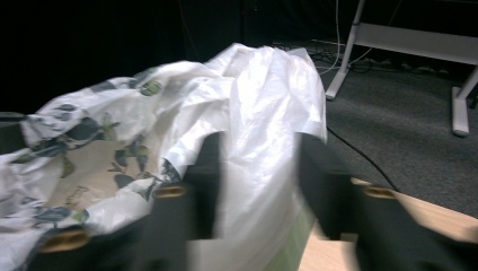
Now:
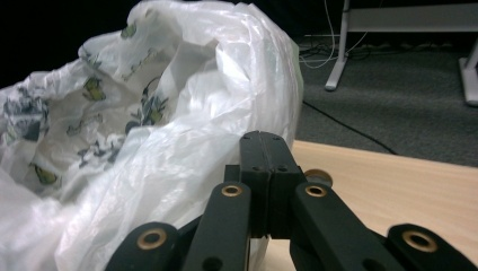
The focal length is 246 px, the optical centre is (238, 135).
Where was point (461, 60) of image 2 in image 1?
[454, 89]
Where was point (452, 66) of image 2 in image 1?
[445, 93]
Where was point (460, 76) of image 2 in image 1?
[451, 104]
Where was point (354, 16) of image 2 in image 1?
[362, 30]
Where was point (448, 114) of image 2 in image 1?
[434, 140]
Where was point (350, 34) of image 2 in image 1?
[355, 46]
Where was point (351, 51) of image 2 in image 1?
[353, 63]
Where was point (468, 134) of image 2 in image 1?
[449, 162]
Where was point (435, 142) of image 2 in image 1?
[419, 166]
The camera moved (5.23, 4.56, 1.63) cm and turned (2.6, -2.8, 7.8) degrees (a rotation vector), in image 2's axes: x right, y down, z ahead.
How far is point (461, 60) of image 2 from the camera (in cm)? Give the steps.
Match in image 1: (454, 89)
Lens distortion: small
Without the rotation = (454, 89) rotated by (-2.6, 2.8, -7.8) degrees = (466, 68)
Parallax in y = 68 - 60 = 8 px, too small to triangulate
Depth by eye ≈ 162.1 cm
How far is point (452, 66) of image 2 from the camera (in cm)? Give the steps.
Match in image 1: (445, 93)
Lens distortion: small
Without the rotation = (445, 93) rotated by (-2.6, 2.8, -7.8) degrees = (457, 73)
Parallax in y = 73 - 66 = 7 px, too small to triangulate
Depth by eye ≈ 163.4 cm
